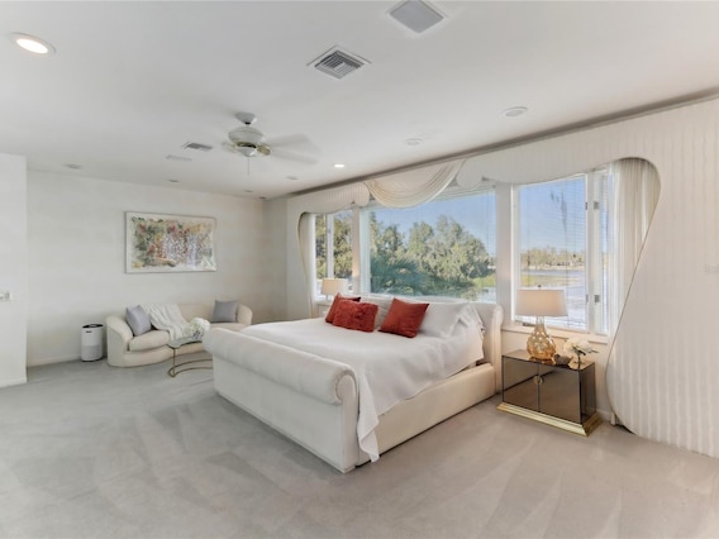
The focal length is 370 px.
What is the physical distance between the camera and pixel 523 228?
13.0ft

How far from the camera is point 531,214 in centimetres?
391

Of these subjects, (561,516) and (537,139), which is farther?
(537,139)

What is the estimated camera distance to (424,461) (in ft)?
8.63

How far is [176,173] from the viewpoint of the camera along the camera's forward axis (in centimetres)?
500

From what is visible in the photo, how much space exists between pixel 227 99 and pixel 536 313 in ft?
10.1

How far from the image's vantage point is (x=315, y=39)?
78.8 inches

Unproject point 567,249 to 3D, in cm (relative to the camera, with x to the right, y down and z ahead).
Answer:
(201, -19, 364)

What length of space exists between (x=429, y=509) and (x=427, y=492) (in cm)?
15

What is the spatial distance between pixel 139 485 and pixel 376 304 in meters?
2.80

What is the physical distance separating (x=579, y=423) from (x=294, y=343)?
2479 millimetres

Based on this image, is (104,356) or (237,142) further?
(104,356)

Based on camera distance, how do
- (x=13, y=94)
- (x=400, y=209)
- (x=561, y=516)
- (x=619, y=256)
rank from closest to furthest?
1. (x=561, y=516)
2. (x=13, y=94)
3. (x=619, y=256)
4. (x=400, y=209)

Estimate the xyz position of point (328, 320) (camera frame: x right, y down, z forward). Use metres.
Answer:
(-0.38, 0.63, 4.48)

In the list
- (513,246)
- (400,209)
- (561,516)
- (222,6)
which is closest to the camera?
(222,6)

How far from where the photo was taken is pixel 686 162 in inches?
112

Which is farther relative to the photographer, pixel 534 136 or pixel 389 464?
pixel 534 136

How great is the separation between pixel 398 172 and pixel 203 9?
340 cm

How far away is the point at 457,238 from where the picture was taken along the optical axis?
4.57 metres

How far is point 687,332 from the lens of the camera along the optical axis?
9.31 ft

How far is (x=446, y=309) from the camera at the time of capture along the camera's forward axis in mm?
3801

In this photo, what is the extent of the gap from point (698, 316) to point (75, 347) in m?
7.07

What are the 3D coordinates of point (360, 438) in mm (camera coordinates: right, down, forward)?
(1, 1135, 2471)
